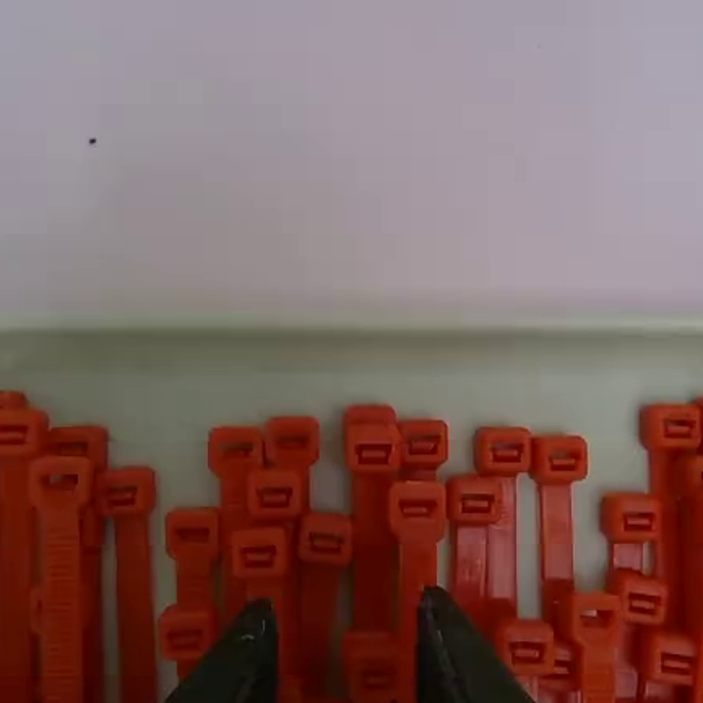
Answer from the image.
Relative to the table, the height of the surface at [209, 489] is 0 mm.
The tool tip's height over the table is 18 mm.
